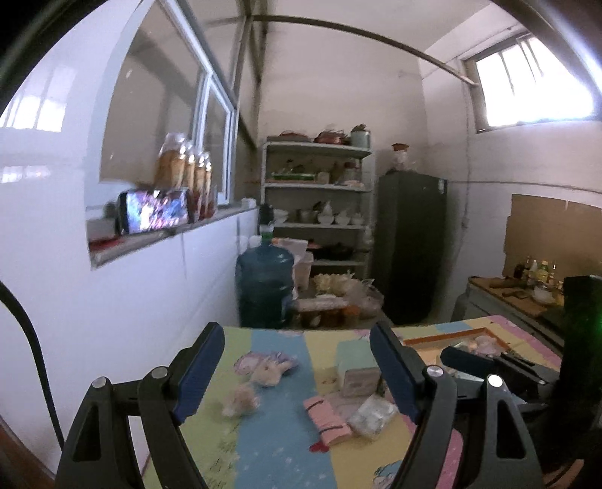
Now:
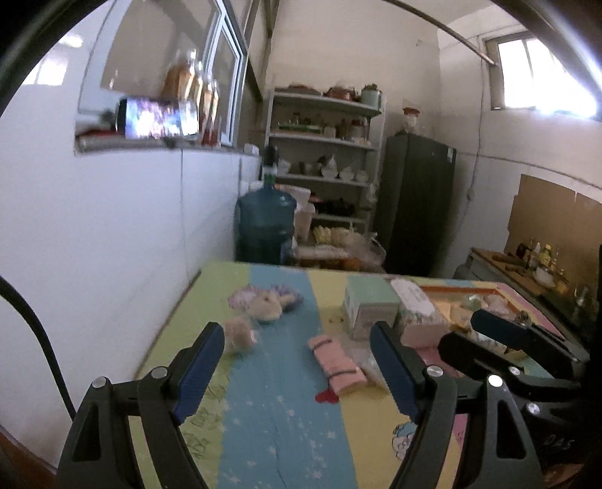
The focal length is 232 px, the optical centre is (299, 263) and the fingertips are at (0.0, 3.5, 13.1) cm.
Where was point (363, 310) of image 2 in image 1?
[349, 375]
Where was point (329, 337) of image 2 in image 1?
[321, 398]
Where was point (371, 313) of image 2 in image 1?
[356, 376]
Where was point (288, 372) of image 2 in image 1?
[286, 429]
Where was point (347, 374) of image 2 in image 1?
[335, 429]
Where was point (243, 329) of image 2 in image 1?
[247, 396]
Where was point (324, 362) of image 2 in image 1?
[316, 420]
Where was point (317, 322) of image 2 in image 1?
[312, 384]
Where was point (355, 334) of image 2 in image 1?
[345, 393]
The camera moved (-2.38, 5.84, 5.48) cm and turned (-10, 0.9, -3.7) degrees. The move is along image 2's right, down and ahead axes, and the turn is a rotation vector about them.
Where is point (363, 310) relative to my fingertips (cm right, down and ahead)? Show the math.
In image 1: (349, 375)
Lens distortion: too large to triangulate
Depth ≈ 30.9 cm
Right of the camera ≈ 9.0 cm
Down from the camera ≈ 6.7 cm
Offset = (right, down, depth) − fingertips = (9.0, 6.7, 30.9) − (0.0, 3.5, 13.1) = (9.0, 3.2, 17.8) cm
If I closed now, would that point be between the fingertips? no
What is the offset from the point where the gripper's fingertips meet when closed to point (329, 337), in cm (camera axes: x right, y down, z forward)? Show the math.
In image 1: (321, 398)
Lens distortion: significant, but it mostly cancels in the depth
Without the rotation = (321, 398) rotated by (10, -0.9, 3.7) degrees = (309, 349)
Disparity in x = 309 − 329 = -20 px
Pixels from centre = 309 − 299 = 10 px
Depth = (focal length × move right − pixels from centre × move ahead) ÷ disparity = (232 × (-2.38) − 10 × 5.48) ÷ (-20) = (-552.16 − 54.8) ÷ (-20) = -606.96 ÷ (-20) = 30.3 cm
Right of the camera ≈ 4.1 cm
Down from the camera ≈ 10.2 cm
Offset = (right, down, depth) − fingertips = (4.1, 10.2, 30.3) − (0.0, 3.5, 13.1) = (4.1, 6.7, 17.2) cm
If I closed now, would that point be between the fingertips? no
